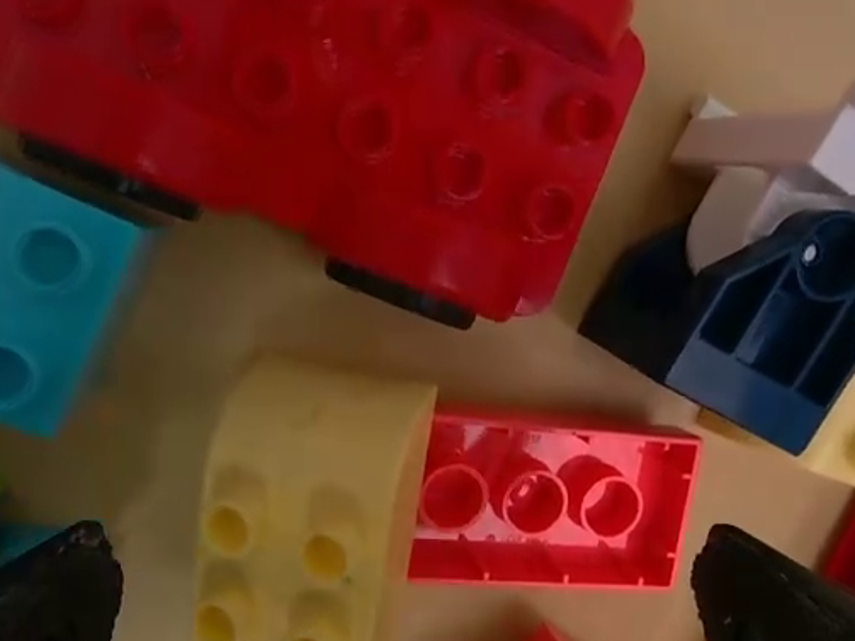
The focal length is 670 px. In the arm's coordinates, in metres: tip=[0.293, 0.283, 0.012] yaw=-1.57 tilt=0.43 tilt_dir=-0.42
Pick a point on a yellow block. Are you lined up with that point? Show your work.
Yellow block: at (300, 527)
Spot straight below the gripper: (396, 544)
Gap right in the picture ≈ -0.015 m
Gap up in the picture ≈ 0.002 m
Picture right, in the arm's axes = (cos(yaw), sin(yaw)) = (cos(-1.57), sin(-1.57)) = (0.001, -1.000)
Picture up, in the arm's axes = (-sin(yaw), cos(yaw)) = (1.000, 0.001)
Move = gap right * picture right + gap up * picture up = -0.015 * (0.001, -1.000) + 0.002 * (1.000, 0.001) = (0.002, 0.015) m
Goal = tip + move = (0.293, 0.283) + (0.002, 0.015) = (0.295, 0.298) m
Distance to move = sqrt(0.002^2 + 0.015^2) = 0.015 m
Lined up (within 0.02 m)? 0.015 < 0.02, so yes
